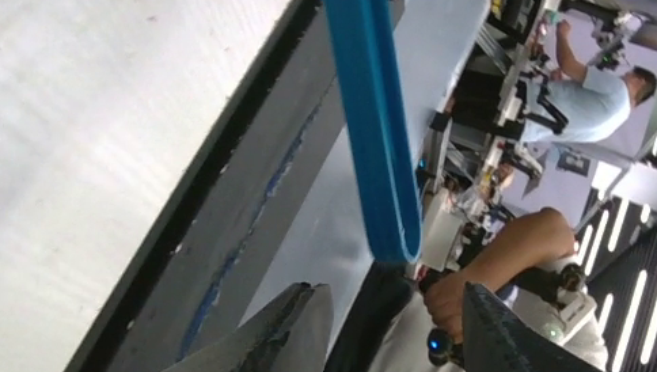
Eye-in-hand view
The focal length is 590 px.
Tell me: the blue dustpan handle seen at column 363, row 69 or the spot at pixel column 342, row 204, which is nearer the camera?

the blue dustpan handle seen at column 363, row 69

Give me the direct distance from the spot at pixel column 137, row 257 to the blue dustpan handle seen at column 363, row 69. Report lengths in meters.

0.167 meters

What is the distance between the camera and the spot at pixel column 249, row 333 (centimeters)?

10.6 centimeters

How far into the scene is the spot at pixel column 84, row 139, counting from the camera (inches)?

7.6 inches

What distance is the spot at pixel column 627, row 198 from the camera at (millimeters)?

4204 millimeters

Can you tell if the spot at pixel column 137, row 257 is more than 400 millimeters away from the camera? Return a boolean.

false

